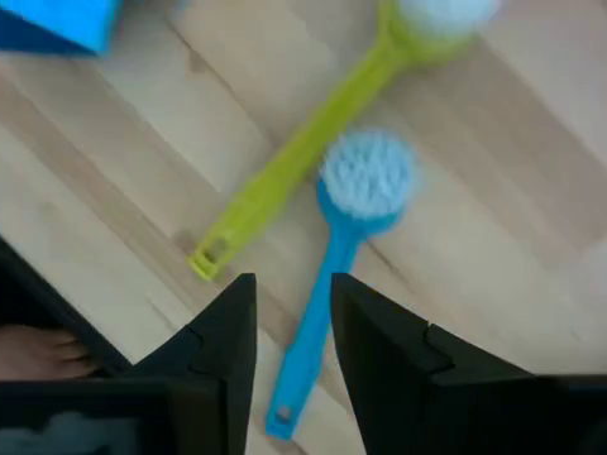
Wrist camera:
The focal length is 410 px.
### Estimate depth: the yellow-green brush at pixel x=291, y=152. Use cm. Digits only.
18.8

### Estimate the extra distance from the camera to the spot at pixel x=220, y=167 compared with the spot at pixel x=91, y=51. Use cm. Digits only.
3.7

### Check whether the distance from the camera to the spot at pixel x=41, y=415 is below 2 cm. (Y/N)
N

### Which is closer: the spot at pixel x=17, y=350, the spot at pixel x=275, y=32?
spot at pixel x=275, y=32

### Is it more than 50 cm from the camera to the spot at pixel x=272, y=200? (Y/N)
N

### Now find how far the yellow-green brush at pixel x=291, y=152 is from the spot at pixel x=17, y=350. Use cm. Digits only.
25.9

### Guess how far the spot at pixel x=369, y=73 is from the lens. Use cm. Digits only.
17.2

